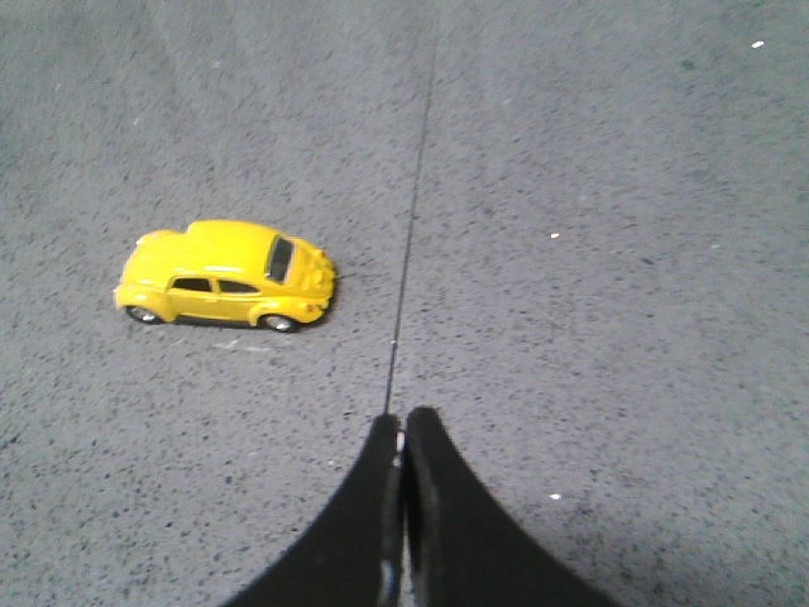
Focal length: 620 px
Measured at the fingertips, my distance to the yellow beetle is 19.6cm.
